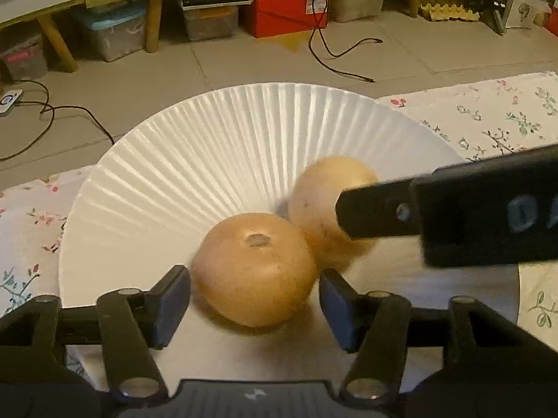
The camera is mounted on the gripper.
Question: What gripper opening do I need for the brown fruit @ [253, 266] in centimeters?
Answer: 4.9

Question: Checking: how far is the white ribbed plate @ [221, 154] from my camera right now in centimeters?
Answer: 21.5

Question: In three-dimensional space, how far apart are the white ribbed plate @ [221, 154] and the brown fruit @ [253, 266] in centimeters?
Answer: 8.7

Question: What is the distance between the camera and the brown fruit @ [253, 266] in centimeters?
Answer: 14.6

